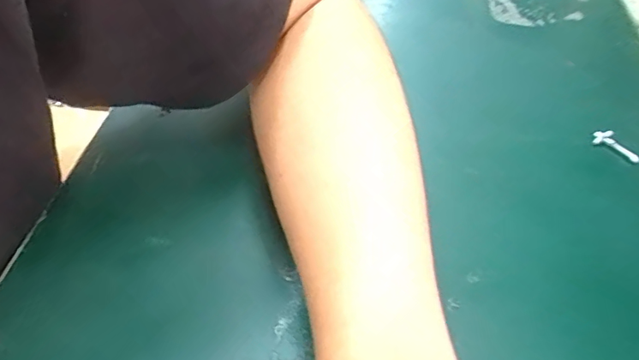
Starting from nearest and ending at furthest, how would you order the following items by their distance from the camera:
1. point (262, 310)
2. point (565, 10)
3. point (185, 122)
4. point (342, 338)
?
point (342, 338)
point (262, 310)
point (185, 122)
point (565, 10)

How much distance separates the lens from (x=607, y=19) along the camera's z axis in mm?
457

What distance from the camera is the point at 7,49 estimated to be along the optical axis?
0.590ft

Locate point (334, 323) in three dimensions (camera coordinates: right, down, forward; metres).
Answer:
(0.005, 0.053, 0.178)

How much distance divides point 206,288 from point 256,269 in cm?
2.6

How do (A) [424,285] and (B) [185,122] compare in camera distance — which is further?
(B) [185,122]

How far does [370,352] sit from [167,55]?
0.16 metres

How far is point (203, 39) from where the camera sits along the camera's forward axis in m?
0.23

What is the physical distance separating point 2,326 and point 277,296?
0.415 feet

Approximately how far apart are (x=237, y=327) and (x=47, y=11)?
0.16m

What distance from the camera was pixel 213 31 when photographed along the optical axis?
0.23 metres

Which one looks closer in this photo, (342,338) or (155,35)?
(342,338)

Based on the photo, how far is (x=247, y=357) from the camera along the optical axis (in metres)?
0.22

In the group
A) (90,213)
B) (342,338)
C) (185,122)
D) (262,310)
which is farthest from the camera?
(185,122)

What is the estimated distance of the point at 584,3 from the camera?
0.47 meters

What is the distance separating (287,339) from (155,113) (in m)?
0.18

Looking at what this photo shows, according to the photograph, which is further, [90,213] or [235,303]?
[90,213]

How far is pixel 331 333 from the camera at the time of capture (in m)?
0.18

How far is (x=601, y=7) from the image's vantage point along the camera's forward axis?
470 millimetres

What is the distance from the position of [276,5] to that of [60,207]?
16.0 centimetres

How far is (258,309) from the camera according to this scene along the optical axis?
23.1 centimetres

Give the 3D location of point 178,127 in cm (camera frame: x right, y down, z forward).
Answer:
(-9.4, -3.5, 32.0)

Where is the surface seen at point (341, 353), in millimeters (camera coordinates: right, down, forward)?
(8, 62, 173)
